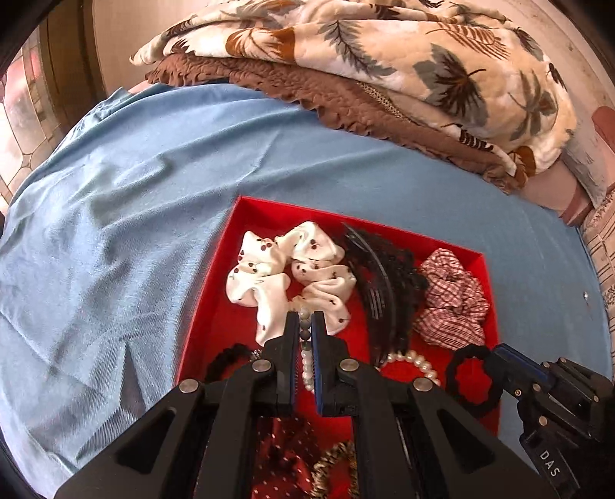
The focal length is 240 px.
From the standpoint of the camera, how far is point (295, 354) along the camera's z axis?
0.087 metres

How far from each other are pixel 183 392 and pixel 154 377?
103mm

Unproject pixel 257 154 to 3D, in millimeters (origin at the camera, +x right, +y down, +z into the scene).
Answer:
(-58, -123, 259)

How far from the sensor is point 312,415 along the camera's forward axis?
13.2 cm

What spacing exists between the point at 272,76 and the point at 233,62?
0.086 m

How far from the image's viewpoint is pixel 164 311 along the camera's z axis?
0.153 meters

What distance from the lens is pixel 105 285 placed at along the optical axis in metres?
0.149

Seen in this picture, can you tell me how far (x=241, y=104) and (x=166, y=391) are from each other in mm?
362

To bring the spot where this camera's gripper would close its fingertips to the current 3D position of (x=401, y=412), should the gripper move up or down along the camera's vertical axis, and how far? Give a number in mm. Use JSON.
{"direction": "down", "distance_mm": 17}

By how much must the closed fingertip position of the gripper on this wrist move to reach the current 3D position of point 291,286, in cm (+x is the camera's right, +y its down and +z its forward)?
(-1.0, -1.4, 3.8)

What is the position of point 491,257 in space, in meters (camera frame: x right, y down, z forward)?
(0.237, 0.000, 0.234)

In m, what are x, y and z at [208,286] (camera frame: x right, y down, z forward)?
(-0.062, 0.018, 0.140)

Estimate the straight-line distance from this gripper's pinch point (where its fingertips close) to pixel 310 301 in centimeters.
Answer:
2.1

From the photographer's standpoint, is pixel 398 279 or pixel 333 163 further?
pixel 333 163

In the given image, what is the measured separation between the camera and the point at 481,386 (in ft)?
0.455

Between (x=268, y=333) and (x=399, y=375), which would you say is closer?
(x=268, y=333)

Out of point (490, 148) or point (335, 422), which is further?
point (490, 148)

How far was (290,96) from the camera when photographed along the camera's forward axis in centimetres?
30.5

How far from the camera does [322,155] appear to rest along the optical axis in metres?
0.273

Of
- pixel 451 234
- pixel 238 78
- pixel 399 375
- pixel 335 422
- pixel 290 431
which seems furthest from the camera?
pixel 238 78

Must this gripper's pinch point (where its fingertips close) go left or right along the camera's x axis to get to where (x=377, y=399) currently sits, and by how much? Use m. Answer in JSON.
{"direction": "right", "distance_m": 0.022}

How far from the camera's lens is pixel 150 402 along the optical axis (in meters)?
0.116

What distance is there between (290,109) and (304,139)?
6.3 centimetres

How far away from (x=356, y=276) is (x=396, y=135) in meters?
0.283

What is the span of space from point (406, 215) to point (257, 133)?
0.708ft

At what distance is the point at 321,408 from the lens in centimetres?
6.4

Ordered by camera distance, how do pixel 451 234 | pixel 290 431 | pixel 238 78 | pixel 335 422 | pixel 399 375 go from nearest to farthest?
pixel 290 431, pixel 335 422, pixel 399 375, pixel 451 234, pixel 238 78
